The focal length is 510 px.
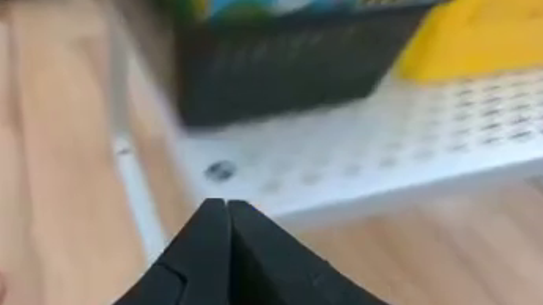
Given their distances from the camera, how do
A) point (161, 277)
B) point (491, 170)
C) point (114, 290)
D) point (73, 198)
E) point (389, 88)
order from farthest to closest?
1. point (73, 198)
2. point (114, 290)
3. point (389, 88)
4. point (491, 170)
5. point (161, 277)

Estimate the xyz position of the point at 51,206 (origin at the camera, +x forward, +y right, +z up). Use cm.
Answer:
(32.6, -14.8, -3.7)

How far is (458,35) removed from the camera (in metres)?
0.222

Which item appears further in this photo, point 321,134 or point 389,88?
point 389,88

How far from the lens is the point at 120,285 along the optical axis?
0.959 feet

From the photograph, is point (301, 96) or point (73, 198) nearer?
point (301, 96)

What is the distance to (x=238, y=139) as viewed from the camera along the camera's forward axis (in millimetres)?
193

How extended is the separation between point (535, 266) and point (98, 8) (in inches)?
18.60

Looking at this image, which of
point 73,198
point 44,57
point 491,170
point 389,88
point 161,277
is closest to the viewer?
point 161,277

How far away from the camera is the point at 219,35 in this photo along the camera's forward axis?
0.517ft

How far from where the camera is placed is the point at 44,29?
502mm

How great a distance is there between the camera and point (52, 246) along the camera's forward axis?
303mm

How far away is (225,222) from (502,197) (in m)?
0.363

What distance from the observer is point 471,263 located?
0.353 m

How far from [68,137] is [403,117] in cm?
26.5

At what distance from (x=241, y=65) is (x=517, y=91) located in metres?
0.144

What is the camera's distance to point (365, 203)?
0.187m

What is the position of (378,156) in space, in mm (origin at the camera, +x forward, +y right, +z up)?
(201, 39, -1)

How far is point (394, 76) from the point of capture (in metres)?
0.245

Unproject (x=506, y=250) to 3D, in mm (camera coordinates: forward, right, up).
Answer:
(367, 151, -64)

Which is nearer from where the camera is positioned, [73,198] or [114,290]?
[114,290]

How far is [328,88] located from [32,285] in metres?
0.205

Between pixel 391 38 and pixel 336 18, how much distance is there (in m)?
0.031
